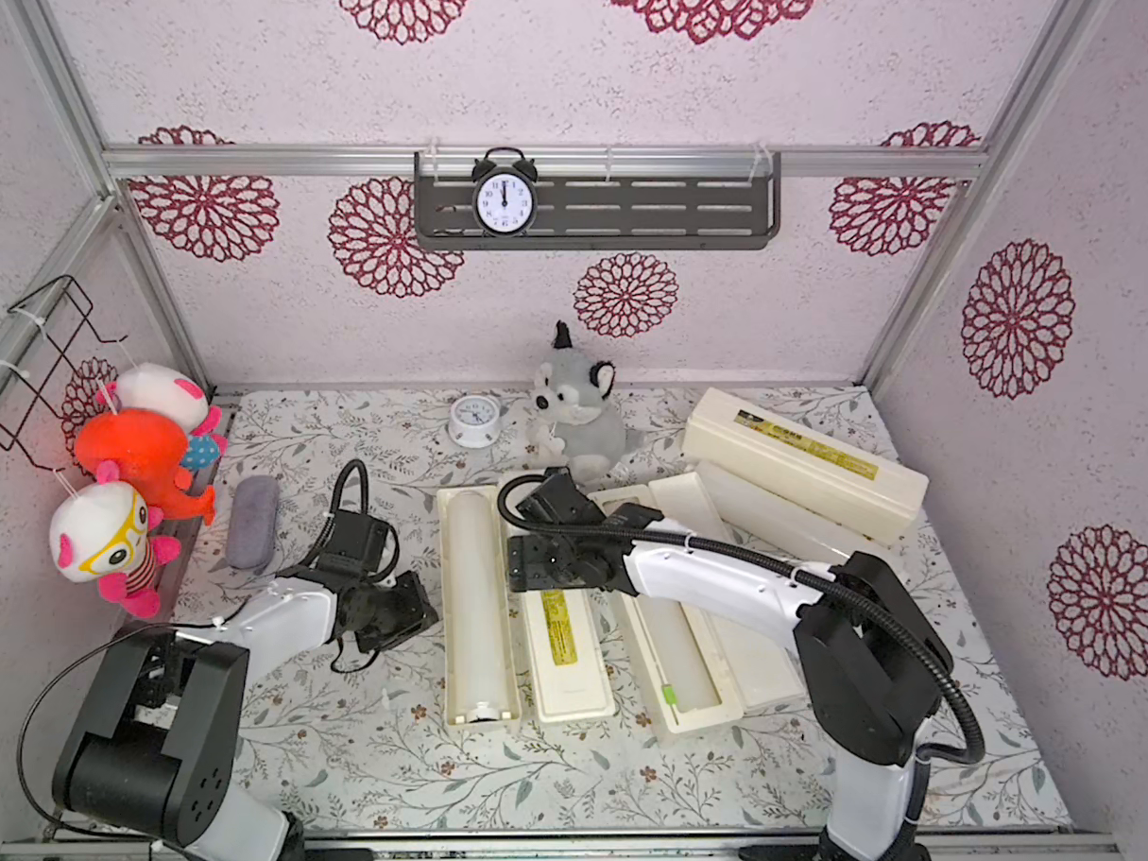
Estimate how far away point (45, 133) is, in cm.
85.9
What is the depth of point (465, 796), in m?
0.819
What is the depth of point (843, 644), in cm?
48.0
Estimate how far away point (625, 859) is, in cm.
78.7
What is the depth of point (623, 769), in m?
0.838
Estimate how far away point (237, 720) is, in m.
0.490
